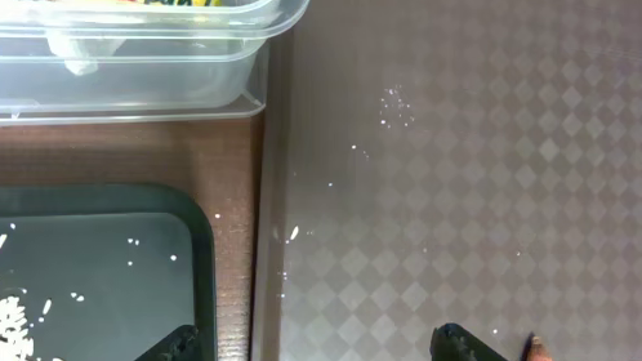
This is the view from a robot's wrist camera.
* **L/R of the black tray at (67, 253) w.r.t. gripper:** Left
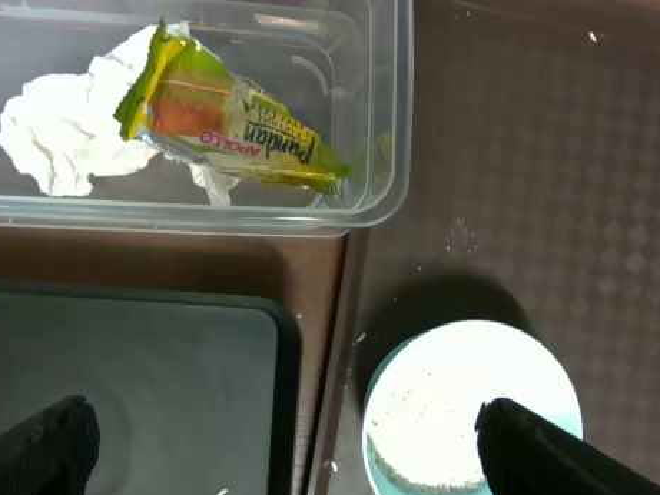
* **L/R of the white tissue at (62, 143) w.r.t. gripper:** Left
